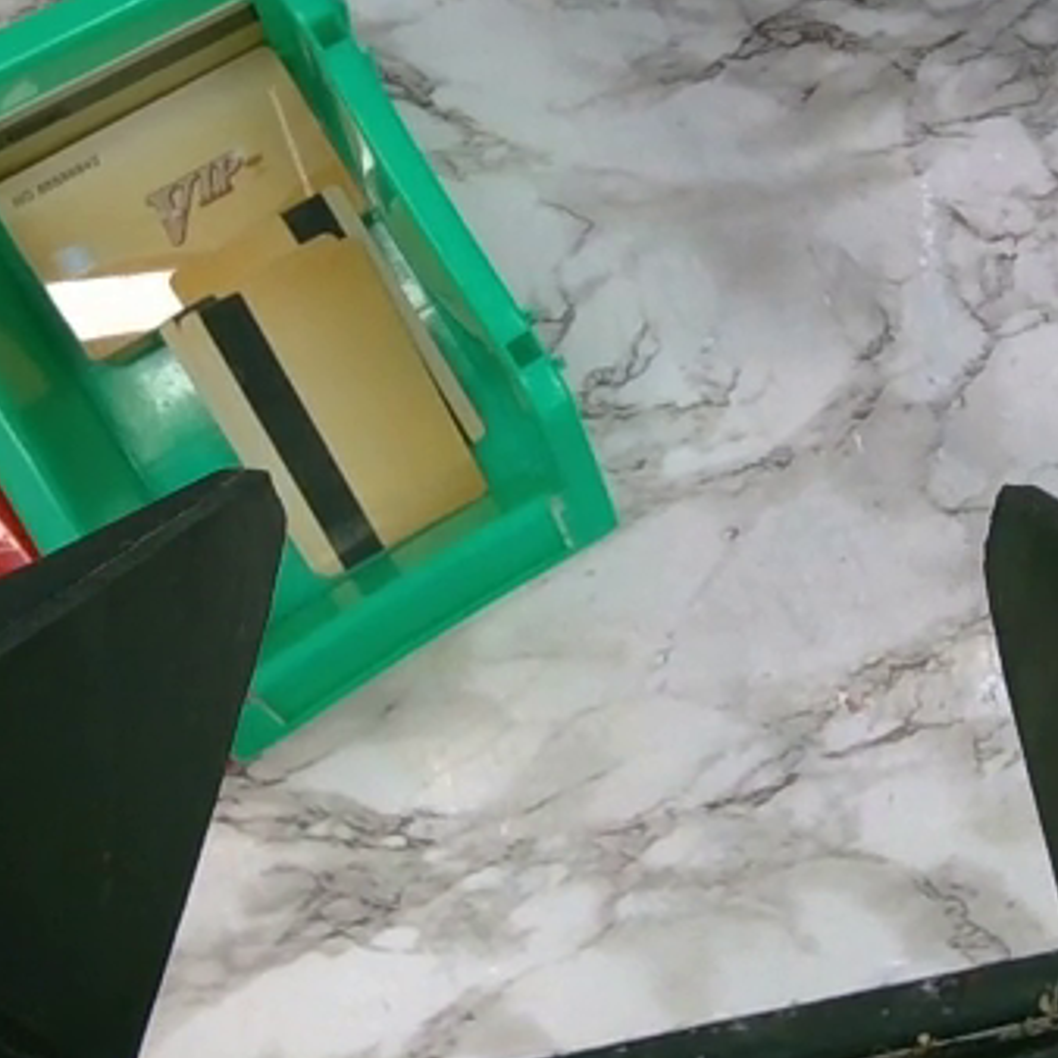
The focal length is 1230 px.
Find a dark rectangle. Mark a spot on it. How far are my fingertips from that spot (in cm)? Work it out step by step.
Where the fingertips would meet: at (619, 517), depth ≈ 14.9 cm
Dark rectangle: at (242, 345), depth ≈ 34.0 cm
Ahead = object depth - fingertip depth = 34.0 - 14.9 = 19.1 cm
Right of the fingertips ≈ -11.3 cm
Down from the fingertips ≈ -2.3 cm
Distance = √(ahead² + right² + down²) = √(19.1² + (-11.3)² + (-2.3)²) = 22.3 cm
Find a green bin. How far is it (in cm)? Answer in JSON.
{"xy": [82, 439], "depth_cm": 31.5}
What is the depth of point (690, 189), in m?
0.39
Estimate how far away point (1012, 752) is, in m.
0.40
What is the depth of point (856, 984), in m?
0.39
